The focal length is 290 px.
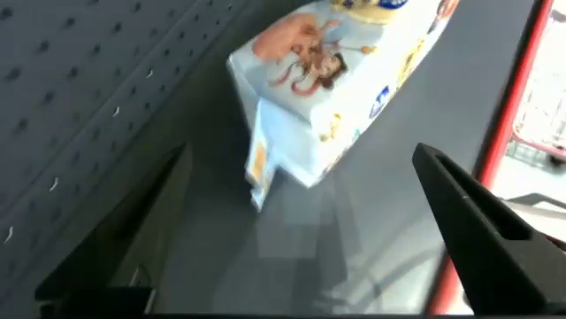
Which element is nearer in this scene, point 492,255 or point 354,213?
point 492,255

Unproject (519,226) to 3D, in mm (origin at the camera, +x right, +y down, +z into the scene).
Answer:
(67, 17, 82)

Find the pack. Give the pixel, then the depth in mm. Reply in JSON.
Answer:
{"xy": [341, 80], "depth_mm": 161}

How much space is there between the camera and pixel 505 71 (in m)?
0.26

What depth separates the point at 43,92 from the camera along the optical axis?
0.768 feet

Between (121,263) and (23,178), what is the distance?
0.810ft

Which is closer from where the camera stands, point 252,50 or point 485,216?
point 485,216

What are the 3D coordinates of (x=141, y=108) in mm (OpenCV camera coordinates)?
(-147, -58, 303)

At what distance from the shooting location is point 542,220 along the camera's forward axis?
33.50 inches

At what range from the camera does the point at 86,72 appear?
255 millimetres

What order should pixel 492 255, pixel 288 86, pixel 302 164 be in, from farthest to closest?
pixel 302 164 > pixel 288 86 > pixel 492 255

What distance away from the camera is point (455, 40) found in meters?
0.29

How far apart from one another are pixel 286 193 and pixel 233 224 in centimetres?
5.3

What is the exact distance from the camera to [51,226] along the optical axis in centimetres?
27.6

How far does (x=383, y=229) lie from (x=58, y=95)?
287mm

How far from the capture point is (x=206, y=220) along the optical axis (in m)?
0.25

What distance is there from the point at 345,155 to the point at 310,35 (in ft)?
0.37

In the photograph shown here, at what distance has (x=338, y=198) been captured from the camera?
242 mm
